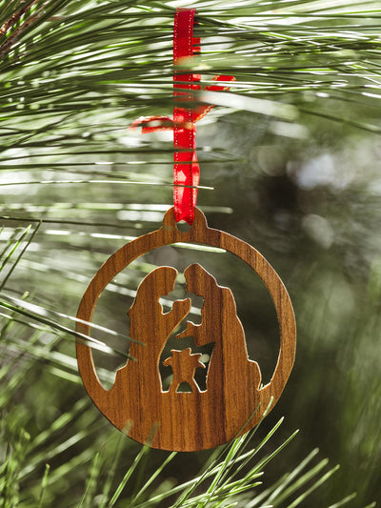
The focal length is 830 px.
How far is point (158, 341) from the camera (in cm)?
28.7
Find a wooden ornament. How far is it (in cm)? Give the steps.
Pixel: (215, 328)
Edge pixels: (185, 450), (194, 210)
Apparent span = sqrt((194 - 185)^2 + (450 - 210)^2) = 240 px
True span: about 8.3 cm
Distance = focal length * true span / apparent span = 830 * 8.3 / 240 = 28.7 cm
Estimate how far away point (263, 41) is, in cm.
25.3
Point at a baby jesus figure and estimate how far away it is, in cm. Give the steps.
Pixel: (184, 368)
Edge pixels: (175, 392), (185, 349)
Apparent span = sqrt((185 - 175)^2 + (392 - 349)^2) = 44 px
True span: about 1.6 cm
Distance = focal length * true span / apparent span = 830 * 1.6 / 44 = 30.2 cm
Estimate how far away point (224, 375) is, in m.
0.29
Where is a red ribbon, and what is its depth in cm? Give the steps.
Pixel: (183, 116)
Edge pixels: (181, 219), (187, 10)
Apparent span = sqrt((187 - 181)^2 + (219 - 10)^2) = 209 px
True span: about 6.7 cm
Distance = focal length * true span / apparent span = 830 * 6.7 / 209 = 26.6 cm
